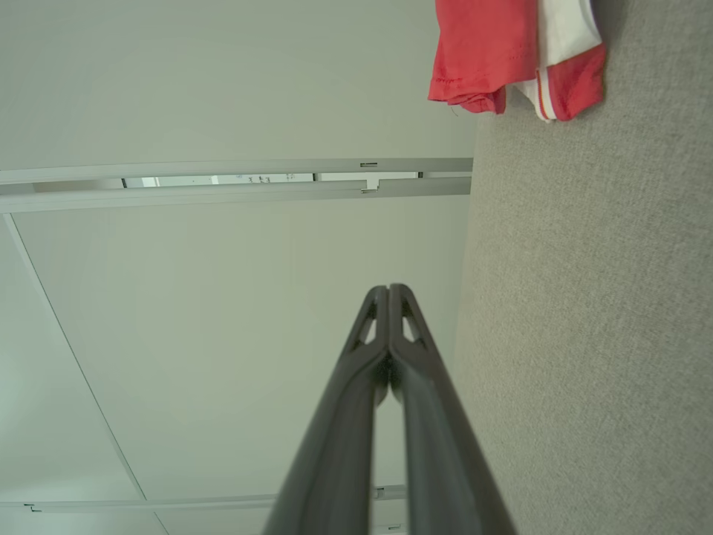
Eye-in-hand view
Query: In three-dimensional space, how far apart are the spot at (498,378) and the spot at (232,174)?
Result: 620 mm
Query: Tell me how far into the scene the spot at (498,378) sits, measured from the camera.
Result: 338 mm
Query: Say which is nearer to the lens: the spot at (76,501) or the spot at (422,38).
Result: the spot at (422,38)
